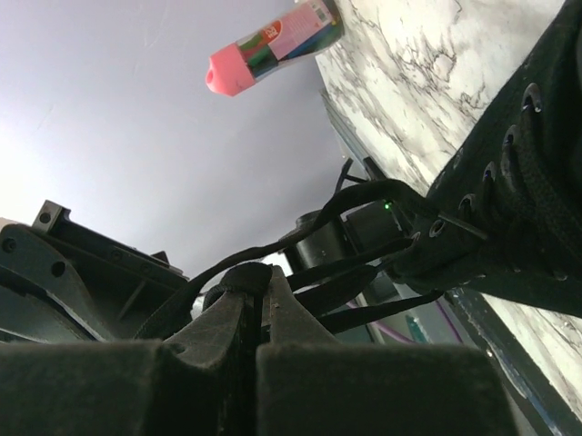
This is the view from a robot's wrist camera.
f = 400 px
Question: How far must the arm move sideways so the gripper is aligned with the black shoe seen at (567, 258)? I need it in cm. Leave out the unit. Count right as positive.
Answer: +7.0

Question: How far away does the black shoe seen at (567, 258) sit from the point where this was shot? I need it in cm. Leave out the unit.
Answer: 8.8

